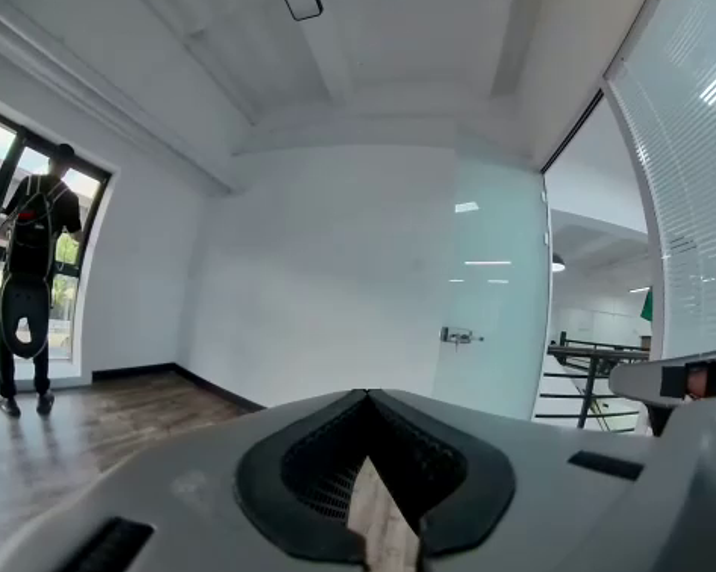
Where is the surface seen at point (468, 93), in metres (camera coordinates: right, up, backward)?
(1.158, 2.025, -1.814)

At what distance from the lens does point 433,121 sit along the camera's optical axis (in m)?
1.830

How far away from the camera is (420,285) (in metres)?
1.624

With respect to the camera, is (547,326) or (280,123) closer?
(547,326)

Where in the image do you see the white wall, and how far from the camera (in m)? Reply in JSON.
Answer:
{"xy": [326, 271], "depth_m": 1.796}

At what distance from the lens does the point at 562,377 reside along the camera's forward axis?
5.070 feet

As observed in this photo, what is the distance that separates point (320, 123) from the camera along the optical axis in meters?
2.125

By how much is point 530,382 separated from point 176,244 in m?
3.309

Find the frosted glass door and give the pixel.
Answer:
(494,294)

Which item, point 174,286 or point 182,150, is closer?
point 182,150

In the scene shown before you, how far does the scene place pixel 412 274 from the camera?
64.79 inches

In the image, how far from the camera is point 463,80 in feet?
5.778

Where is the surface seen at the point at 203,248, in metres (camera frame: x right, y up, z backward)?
(-1.645, 0.387, -2.157)

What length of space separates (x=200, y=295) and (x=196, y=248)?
0.541m

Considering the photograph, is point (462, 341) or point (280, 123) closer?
point (462, 341)

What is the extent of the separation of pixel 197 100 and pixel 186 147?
725 millimetres

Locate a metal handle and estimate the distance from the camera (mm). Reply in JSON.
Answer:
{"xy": [462, 336], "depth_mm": 1083}

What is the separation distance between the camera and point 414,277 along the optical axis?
1.640 meters

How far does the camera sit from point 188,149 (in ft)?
4.885

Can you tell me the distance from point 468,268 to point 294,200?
5.163 ft
